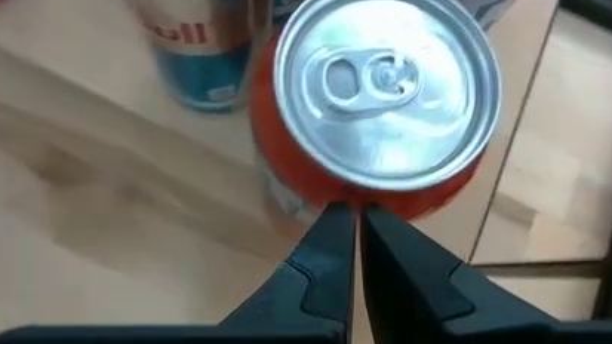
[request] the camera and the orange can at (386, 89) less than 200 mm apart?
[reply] Yes
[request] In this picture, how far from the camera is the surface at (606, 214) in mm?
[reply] 286 mm
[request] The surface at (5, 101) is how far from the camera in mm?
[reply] 269 mm
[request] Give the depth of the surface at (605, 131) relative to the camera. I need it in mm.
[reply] 298 mm
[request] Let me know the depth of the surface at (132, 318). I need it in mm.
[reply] 252 mm
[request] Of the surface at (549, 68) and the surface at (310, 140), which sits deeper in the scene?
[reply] The surface at (549, 68)
